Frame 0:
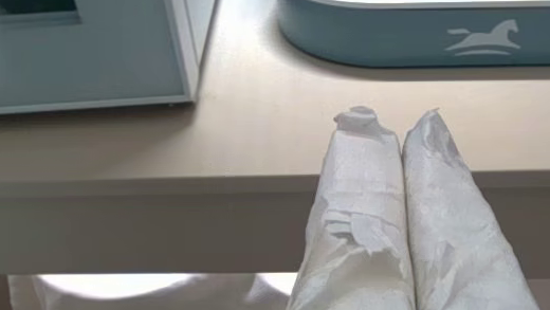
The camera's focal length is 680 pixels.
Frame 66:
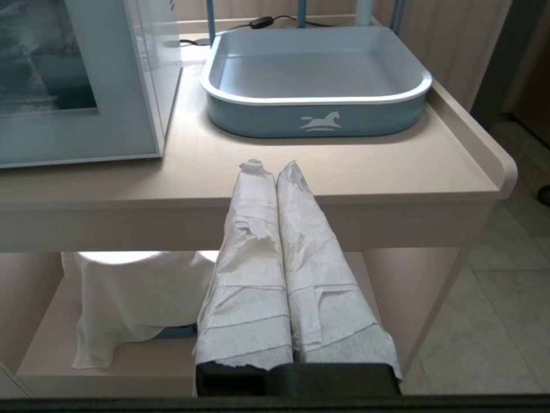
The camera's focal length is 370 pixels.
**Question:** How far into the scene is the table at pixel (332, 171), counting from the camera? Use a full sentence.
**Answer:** From the lens, the table at pixel (332, 171) is about 48.5 cm away.

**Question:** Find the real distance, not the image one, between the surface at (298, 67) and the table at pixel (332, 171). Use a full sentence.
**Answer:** Measured point to point, the surface at (298, 67) and the table at pixel (332, 171) are 35.4 cm apart.

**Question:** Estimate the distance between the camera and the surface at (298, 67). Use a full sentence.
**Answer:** The surface at (298, 67) sits 75.0 cm from the camera.

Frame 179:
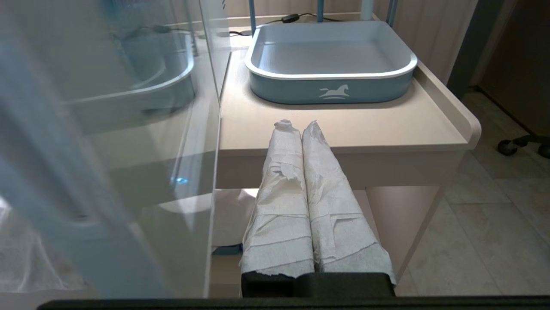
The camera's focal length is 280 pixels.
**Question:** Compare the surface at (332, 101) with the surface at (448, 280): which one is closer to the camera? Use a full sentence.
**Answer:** Checking the surface at (332, 101) against the surface at (448, 280), the one with less depth is the surface at (332, 101).

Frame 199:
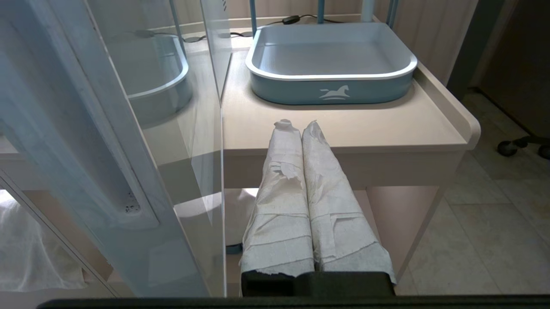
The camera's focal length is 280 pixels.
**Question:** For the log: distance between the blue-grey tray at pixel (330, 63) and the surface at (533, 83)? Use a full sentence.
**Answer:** A string stretched from the blue-grey tray at pixel (330, 63) to the surface at (533, 83) would measure 186.5 cm.

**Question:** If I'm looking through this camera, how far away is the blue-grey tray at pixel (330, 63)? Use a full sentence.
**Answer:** The distance from the camera to the blue-grey tray at pixel (330, 63) is 69.6 cm.

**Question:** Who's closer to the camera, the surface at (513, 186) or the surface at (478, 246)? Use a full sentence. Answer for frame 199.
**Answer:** Checking the surface at (513, 186) against the surface at (478, 246), the one with less depth is the surface at (478, 246).

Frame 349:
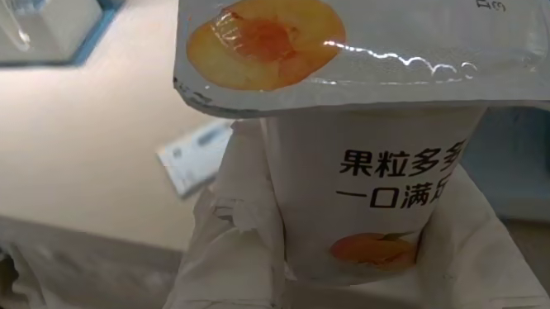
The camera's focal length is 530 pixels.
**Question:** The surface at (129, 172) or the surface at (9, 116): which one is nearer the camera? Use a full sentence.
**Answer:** Of the surface at (129, 172) and the surface at (9, 116), the lower depth value goes to the surface at (129, 172).

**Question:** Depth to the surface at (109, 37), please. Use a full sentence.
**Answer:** The surface at (109, 37) is at a depth of 97.3 cm.

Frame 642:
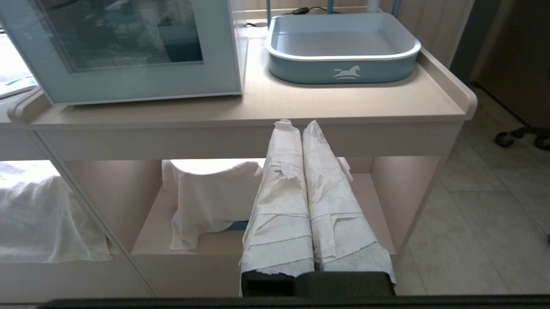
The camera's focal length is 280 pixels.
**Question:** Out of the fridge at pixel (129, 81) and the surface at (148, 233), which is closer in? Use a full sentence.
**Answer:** Comparing the fridge at pixel (129, 81) with the surface at (148, 233), the nearer to the camera is the fridge at pixel (129, 81).

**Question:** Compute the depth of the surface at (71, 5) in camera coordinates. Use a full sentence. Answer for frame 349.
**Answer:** The surface at (71, 5) lies at roughly 93.5 cm from the camera.

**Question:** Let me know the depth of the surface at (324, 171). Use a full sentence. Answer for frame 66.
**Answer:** The picture puts the surface at (324, 171) at a depth of 48.7 cm.

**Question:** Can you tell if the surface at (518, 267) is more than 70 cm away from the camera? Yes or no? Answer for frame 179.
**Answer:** yes

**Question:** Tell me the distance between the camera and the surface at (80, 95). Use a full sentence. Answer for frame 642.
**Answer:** The camera depth at the surface at (80, 95) is 54.3 cm.

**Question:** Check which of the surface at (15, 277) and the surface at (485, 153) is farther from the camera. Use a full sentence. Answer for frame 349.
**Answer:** As for the surface at (15, 277) and the surface at (485, 153), the farther away is the surface at (15, 277).

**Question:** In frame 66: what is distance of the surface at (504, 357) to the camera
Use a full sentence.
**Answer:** The distance between the lens and the surface at (504, 357) is 126.6 cm.

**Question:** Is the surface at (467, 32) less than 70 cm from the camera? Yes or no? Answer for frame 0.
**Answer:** yes

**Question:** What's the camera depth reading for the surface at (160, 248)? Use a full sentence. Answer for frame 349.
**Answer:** The surface at (160, 248) is at a depth of 63.4 cm.

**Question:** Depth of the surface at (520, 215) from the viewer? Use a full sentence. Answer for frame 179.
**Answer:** The distance from the camera to the surface at (520, 215) comes out to 136.7 cm.

